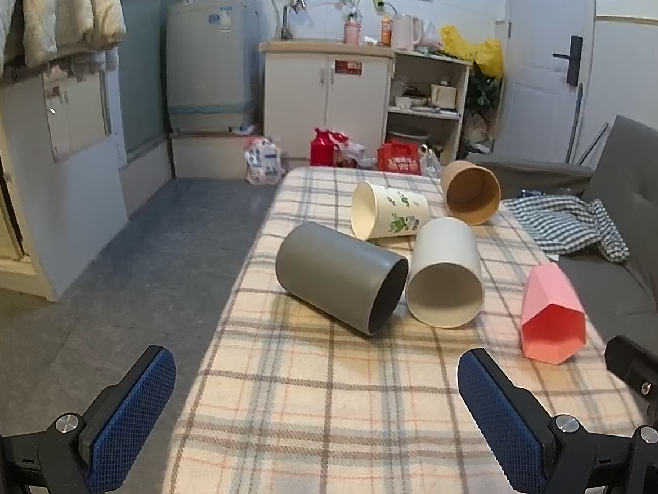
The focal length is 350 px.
**Looking at the gripper camera image, is the grey cup at (351, 279) wider than 5 cm? Write 1 for yes and 0 for no.**
1

**If the grey cup at (351, 279) stays put, does the white cup at (379, 210) need a nudge closer to the camera or farther from the camera to meet it?**
closer

**Does the white cup at (379, 210) measure more than 10 cm in width? Write 1 for yes and 0 for no.**
0

**To drag the grey cup at (351, 279) across to the brown paper cup at (470, 187), does it go up or down in the image?**
up

**Is the grey cup at (351, 279) a place that the brown paper cup at (470, 187) reaches by moving closer to the camera or farther from the camera?**
closer

**Where is the brown paper cup at (470, 187) relative to the grey cup at (351, 279) in the image, left or right?**
right

